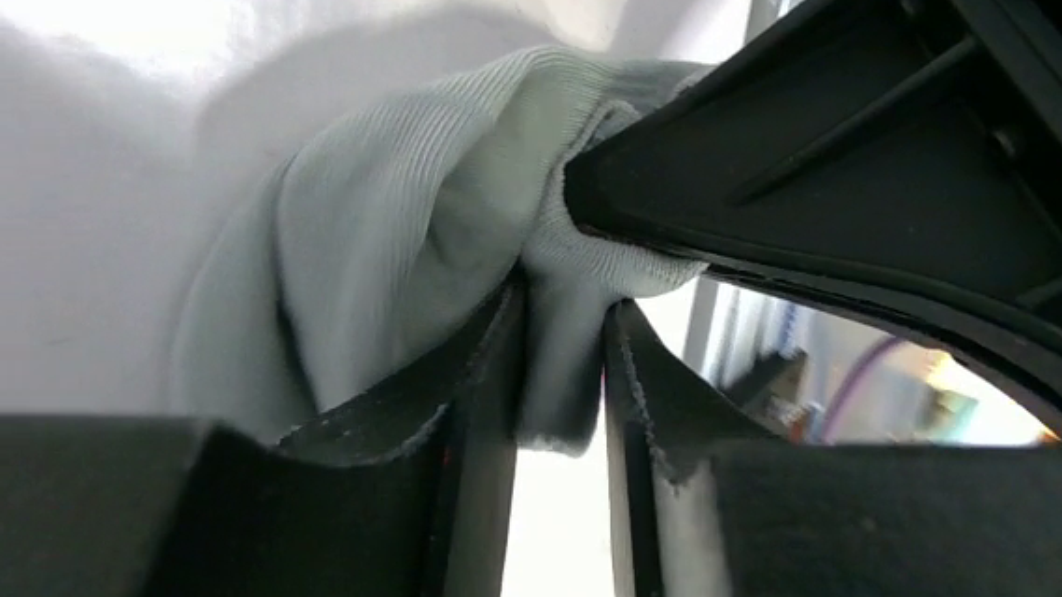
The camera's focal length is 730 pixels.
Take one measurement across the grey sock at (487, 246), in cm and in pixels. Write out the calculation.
Physical size ~ 7.5 cm
Endpoints: (216, 235), (660, 254)
Size in pixels = sqrt((660 - 216)**2 + (254 - 235)**2) = 444 px
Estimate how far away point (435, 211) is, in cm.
12.2
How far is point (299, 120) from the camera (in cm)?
10.5
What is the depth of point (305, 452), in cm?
6.9
